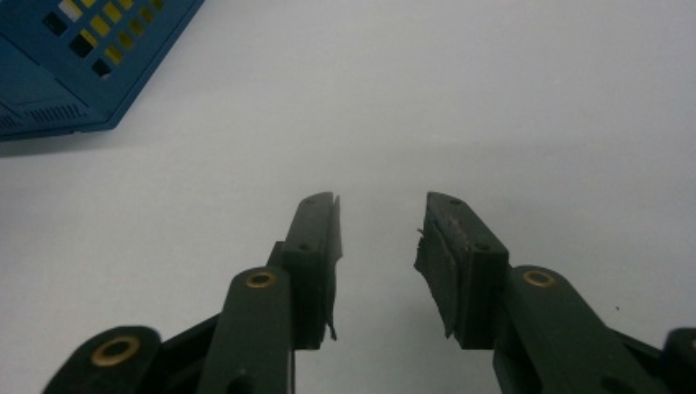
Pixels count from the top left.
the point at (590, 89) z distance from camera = 15.4 cm.
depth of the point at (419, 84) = 19.0 cm.
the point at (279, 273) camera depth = 7.1 cm.
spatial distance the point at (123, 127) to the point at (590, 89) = 29.6 cm.
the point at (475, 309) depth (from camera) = 7.3 cm.
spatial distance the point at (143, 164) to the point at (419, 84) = 17.9 cm.
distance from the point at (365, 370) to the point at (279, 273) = 6.9 cm.
